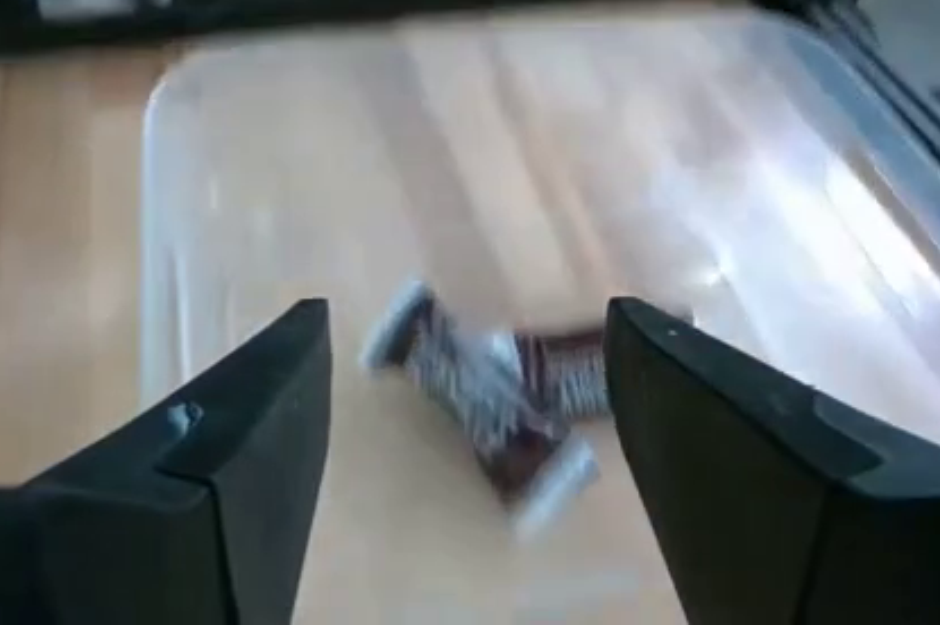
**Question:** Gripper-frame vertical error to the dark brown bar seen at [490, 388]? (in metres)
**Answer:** Move the gripper 0.063 m down.

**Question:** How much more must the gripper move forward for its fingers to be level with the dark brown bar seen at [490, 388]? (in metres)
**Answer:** 0.079 m or so.

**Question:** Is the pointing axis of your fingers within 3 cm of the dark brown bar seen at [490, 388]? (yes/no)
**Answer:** No

